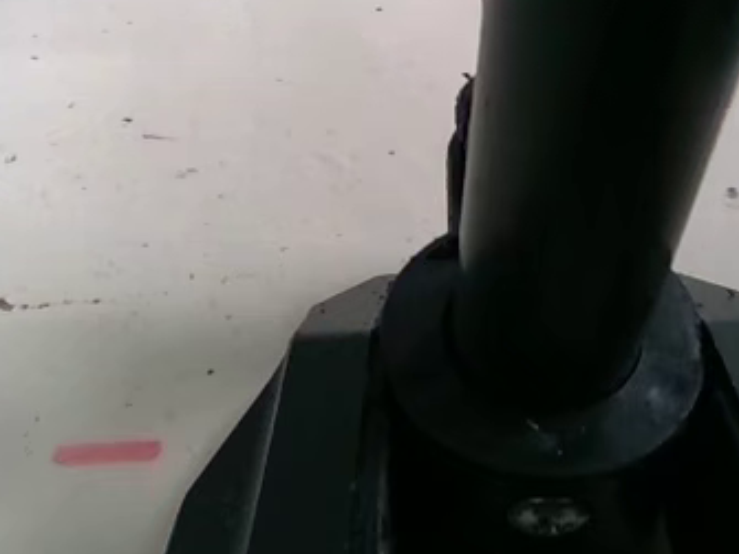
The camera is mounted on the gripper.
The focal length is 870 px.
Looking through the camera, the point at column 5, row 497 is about 9.6 cm away.
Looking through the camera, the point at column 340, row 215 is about 12.1 cm away.
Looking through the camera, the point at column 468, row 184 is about 6.3 cm away.
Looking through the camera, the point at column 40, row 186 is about 12.6 cm away.
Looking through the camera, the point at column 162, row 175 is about 12.7 cm away.
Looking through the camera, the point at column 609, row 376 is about 6.7 cm away.
